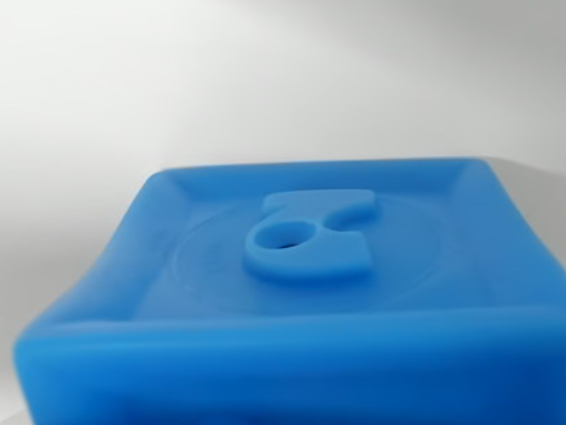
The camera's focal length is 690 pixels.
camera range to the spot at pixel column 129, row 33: 104mm
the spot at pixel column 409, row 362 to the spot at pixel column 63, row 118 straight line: 68mm
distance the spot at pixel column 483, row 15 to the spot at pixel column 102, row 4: 56mm
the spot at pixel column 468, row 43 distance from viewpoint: 100mm
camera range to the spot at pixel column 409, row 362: 69mm
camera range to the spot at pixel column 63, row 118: 109mm
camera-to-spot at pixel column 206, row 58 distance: 104mm
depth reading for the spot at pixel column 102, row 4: 103mm
